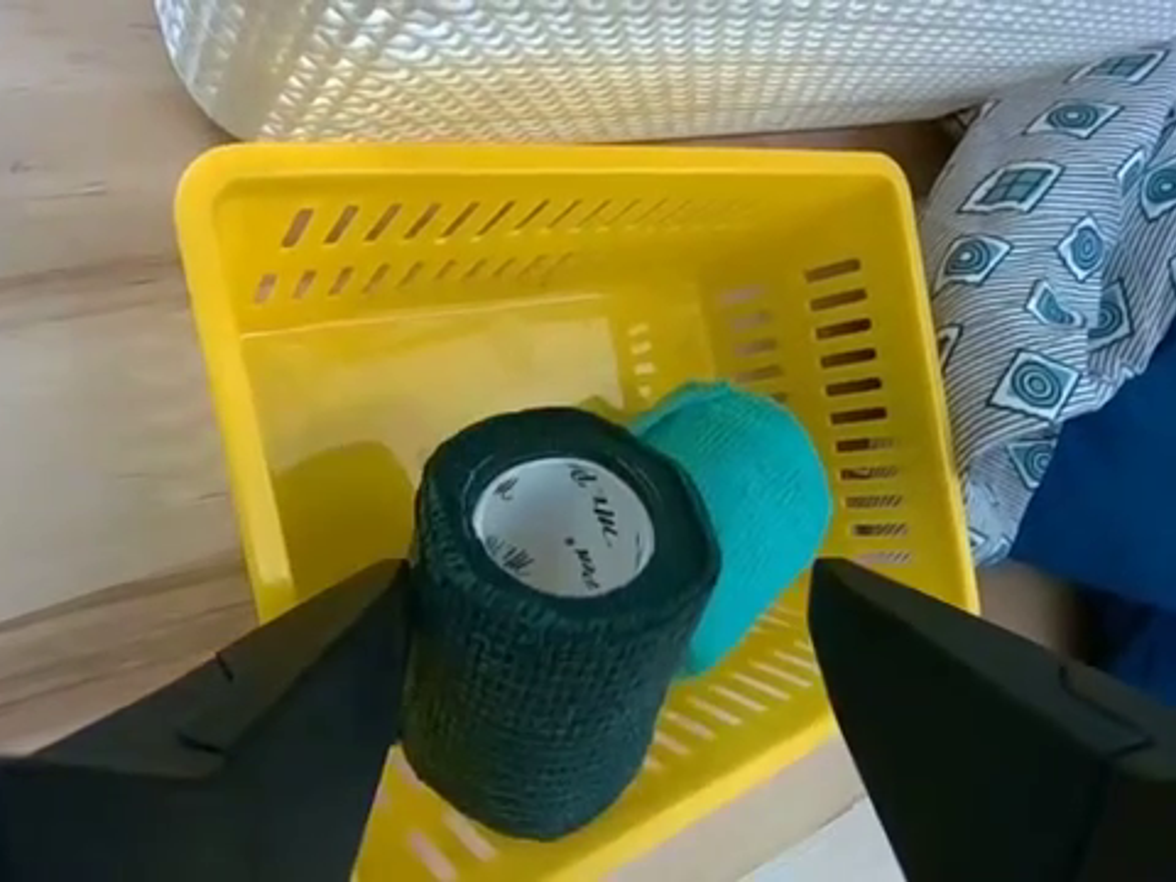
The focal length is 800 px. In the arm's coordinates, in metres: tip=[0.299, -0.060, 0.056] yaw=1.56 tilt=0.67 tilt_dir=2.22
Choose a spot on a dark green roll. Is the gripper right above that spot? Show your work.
Dark green roll: pixel (454, 665)
Where the gripper would land: (619, 587)
Gap right in the picture ~ -0.023 m
Gap up in the picture ~ -0.008 m
Picture right, in the arm's axes = (cos(yaw), sin(yaw)) = (cos(1.56), sin(1.56)) = (0.011, 1.000)
Picture up, in the arm's axes = (-sin(yaw), cos(yaw)) = (-1.000, 0.011)
Move = gap right * picture right + gap up * picture up = -0.023 * (0.011, 1.000) + (-0.008) * (-1.000, 0.011) = (0.008, -0.023) m
Target = tip + move = (0.299, -0.060) + (0.008, -0.023) = (0.307, -0.083) m
Distance to move = sqrt(0.008**2 + (-0.023)**2) = 0.024 m
Lined up (within 0.02 m)? 0.024 >= 0.02, so no
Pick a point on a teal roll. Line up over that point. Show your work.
Teal roll: pixel (760, 491)
Where the gripper would land: (619, 587)
Gap right in the picture ~ 0.046 m
Gap up in the picture ~ 0.012 m
Picture right, in the arm's axes = (cos(yaw), sin(yaw)) = (cos(1.56), sin(1.56)) = (0.011, 1.000)
Picture up, in the arm's axes = (-sin(yaw), cos(yaw)) = (-1.000, 0.011)
Move = gap right * picture right + gap up * picture up = 0.046 * (0.011, 1.000) + 0.012 * (-1.000, 0.011) = (-0.011, 0.046) m
Target = tip + move = (0.299, -0.060) + (-0.011, 0.046) = (0.288, -0.014) m
Distance to move = sqrt((-0.011)**2 + 0.046**2) = 0.047 m
Lined up before the move (within 0.02 m)? 0.047 >= 0.02, so no
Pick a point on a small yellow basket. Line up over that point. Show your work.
Small yellow basket: pixel (282, 368)
Where the gripper would land: (619, 587)
Gap right in the picture ~ -0.029 m
Gap up in the picture ~ 0.037 m
Picture right, in the arm's axes = (cos(yaw), sin(yaw)) = (cos(1.56), sin(1.56)) = (0.011, 1.000)
Picture up, in the arm's axes = (-sin(yaw), cos(yaw)) = (-1.000, 0.011)
Move = gap right * picture right + gap up * picture up = -0.029 * (0.011, 1.000) + 0.037 * (-1.000, 0.011) = (-0.037, -0.029) m
Target = tip + move = (0.299, -0.060) + (-0.037, -0.029) = (0.262, -0.089) m
Distance to move = sqrt((-0.037)**2 + (-0.029)**2) = 0.047 m
Lined up before the move (within 0.02 m)? 0.047 >= 0.02, so no
